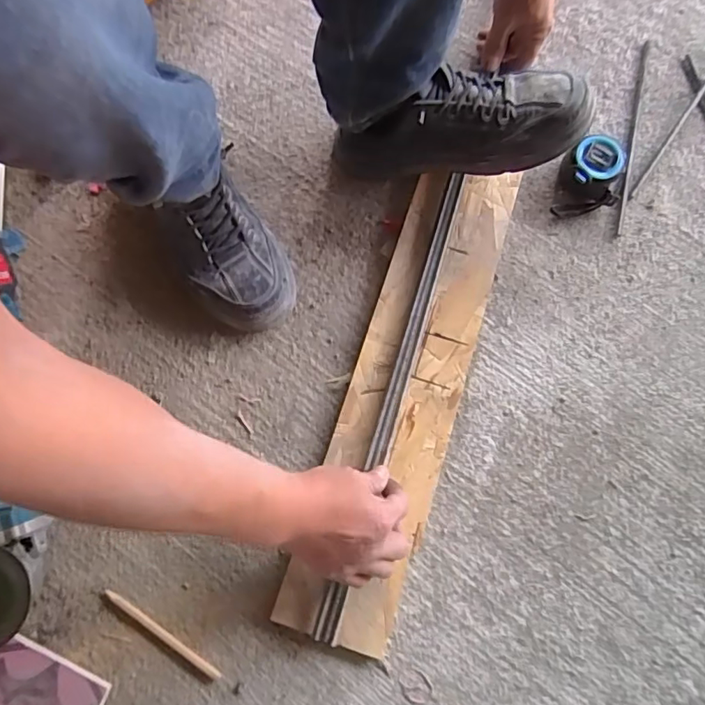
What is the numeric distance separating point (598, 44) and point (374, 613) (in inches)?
27.40

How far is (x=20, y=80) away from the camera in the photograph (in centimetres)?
17.6

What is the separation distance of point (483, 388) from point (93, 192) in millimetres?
482

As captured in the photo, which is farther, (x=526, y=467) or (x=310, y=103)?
(x=310, y=103)

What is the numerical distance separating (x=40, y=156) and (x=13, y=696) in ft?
1.62

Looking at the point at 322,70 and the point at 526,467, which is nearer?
the point at 322,70

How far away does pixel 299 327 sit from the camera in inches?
21.97

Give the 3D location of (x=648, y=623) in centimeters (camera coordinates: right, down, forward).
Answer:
(27.7, 25.2, 49.6)

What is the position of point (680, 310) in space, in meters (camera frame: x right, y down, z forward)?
(0.355, -0.046, 0.565)

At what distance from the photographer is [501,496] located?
0.52 metres

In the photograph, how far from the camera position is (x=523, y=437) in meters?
0.53

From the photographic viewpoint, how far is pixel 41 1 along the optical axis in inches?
6.25

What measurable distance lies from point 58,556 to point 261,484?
0.29 meters

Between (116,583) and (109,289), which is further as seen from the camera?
(109,289)

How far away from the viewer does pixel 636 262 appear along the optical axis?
574 millimetres

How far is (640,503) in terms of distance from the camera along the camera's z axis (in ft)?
1.71

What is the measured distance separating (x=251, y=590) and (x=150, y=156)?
15.70 inches

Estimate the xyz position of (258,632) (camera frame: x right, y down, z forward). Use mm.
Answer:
(-88, 260, 495)

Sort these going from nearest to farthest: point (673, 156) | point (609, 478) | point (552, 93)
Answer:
point (552, 93) < point (609, 478) < point (673, 156)

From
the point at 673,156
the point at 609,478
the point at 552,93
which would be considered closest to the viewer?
the point at 552,93

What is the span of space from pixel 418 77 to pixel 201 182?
206 mm

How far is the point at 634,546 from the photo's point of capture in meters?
0.51

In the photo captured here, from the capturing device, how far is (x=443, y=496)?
0.52 metres
